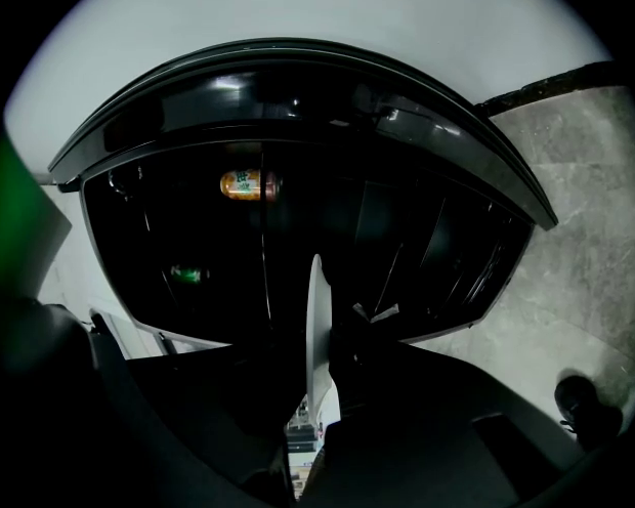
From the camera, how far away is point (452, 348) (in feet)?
1.471

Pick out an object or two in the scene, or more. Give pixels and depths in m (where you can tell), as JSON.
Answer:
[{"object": "orange can", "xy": [248, 184], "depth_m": 0.277}, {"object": "plate", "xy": [316, 331]}]

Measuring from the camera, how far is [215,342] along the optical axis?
0.263 m

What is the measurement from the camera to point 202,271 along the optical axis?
0.351m

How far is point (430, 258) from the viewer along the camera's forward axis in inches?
15.28

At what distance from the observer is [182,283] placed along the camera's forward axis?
34.5 cm

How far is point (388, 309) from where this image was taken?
33.0cm
